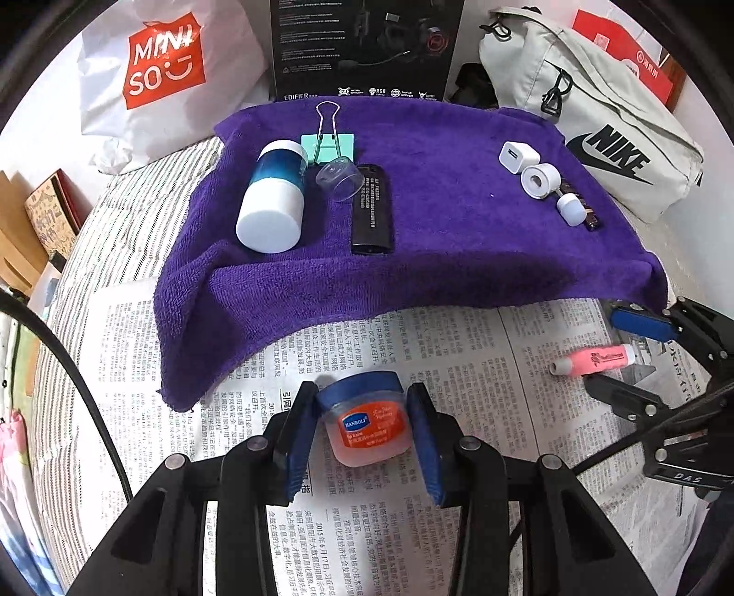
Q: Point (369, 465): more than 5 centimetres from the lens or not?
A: Yep.
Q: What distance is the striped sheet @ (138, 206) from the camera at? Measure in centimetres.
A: 18.5 centimetres.
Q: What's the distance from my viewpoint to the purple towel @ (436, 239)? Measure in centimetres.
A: 16.5 centimetres.
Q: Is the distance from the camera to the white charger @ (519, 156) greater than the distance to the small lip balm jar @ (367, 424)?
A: Yep.
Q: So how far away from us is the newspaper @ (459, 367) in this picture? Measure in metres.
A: 0.134 metres.
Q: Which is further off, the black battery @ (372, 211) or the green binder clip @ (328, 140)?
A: The green binder clip.
